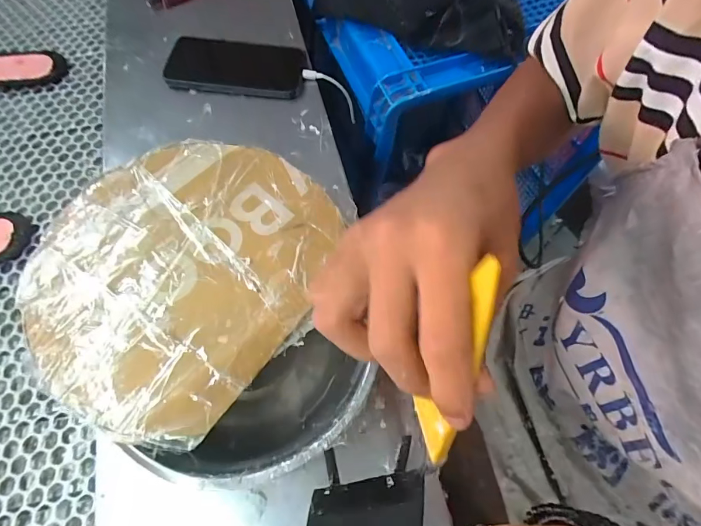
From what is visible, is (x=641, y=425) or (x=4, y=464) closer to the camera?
(x=641, y=425)

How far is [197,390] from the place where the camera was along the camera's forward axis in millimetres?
256

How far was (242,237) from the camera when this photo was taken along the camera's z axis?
30.5cm

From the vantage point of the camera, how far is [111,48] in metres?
0.491

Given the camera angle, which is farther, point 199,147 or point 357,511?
point 199,147

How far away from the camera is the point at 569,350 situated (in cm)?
31.3

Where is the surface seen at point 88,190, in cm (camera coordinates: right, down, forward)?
(-20.7, -5.7, 31.9)

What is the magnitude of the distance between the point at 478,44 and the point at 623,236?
0.354m

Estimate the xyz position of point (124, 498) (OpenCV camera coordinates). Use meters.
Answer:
(-0.162, 0.169, 0.290)

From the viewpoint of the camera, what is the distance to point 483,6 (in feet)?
1.569

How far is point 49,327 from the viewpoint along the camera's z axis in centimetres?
27.0

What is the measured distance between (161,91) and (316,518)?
1.537 ft

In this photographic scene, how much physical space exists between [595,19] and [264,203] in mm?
270

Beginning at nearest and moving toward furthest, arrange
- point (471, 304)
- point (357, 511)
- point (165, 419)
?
1. point (471, 304)
2. point (357, 511)
3. point (165, 419)

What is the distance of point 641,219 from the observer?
0.240 m

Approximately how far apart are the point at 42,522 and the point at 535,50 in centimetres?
52.7

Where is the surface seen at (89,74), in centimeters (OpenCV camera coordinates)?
(-32.9, -23.8, 51.0)

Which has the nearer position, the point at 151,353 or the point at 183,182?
the point at 151,353

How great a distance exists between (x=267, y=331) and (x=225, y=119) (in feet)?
0.943

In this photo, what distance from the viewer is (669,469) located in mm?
253

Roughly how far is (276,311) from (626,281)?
0.763 ft

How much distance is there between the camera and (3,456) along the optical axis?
0.325 m

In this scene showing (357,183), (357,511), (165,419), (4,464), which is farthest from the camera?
(357,183)
